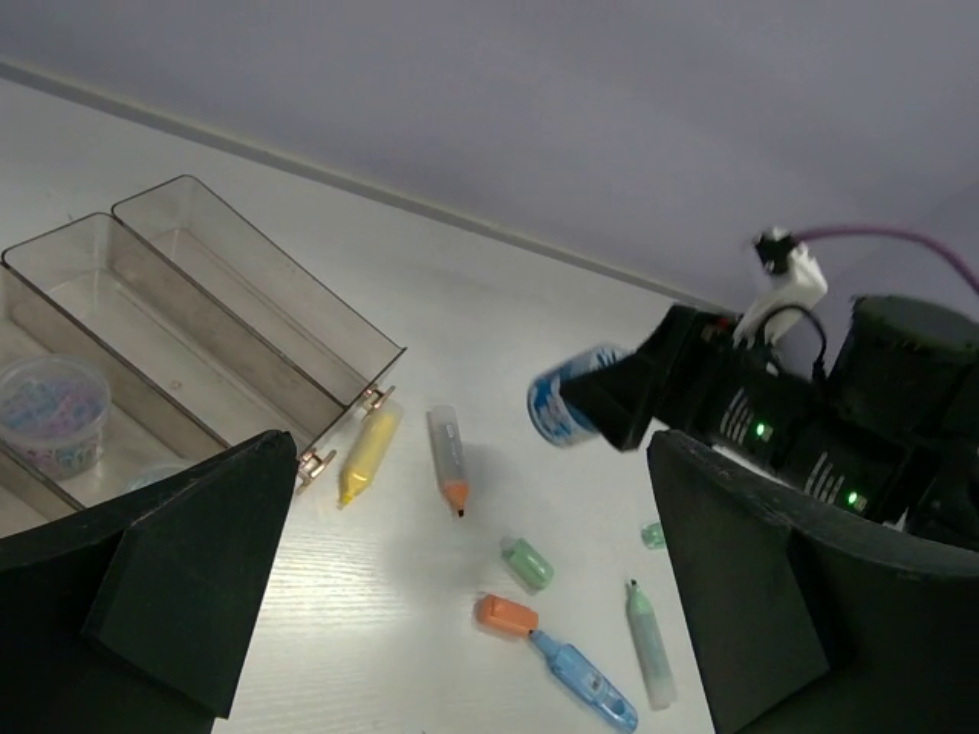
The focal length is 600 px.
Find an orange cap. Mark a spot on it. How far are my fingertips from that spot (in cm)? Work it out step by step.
Where the fingertips would meet: at (470, 441), depth ≈ 14.9 cm
Orange cap: at (505, 615), depth ≈ 45.7 cm
Forward = object depth - fingertip depth = 45.7 - 14.9 = 30.8 cm
Right of the fingertips ≈ 1.5 cm
Down from the fingertips ≈ 16.7 cm
Straight-line distance = √(forward² + right² + down²) = √(30.8² + 1.5² + 16.7²) = 35.1 cm
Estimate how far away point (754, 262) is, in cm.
35.9
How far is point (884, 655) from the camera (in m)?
0.06
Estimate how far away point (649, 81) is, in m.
0.62
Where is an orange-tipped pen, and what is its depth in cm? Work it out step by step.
Position in the image: (447, 456)
Opposite edges: (438, 405), (459, 516)
Size in pixels = √((459 - 438)² + (516 - 405)²) = 113 px
True size ≈ 10.3 cm
Depth = focal length × true size / size in pixels = 600 × 10.3 / 113 = 54.7 cm
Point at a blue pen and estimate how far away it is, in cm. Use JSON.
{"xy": [585, 684], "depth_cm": 46.2}
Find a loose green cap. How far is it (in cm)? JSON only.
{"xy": [530, 563], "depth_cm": 49.6}
